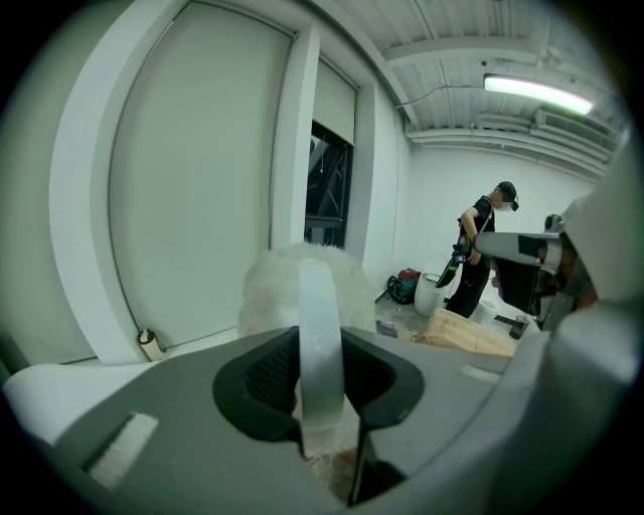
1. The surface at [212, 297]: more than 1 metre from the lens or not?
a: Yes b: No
b
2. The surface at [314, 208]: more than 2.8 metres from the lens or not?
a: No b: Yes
a
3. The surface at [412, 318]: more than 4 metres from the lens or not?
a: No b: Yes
a
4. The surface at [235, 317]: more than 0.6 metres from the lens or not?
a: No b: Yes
b
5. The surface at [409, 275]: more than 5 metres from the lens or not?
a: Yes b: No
b
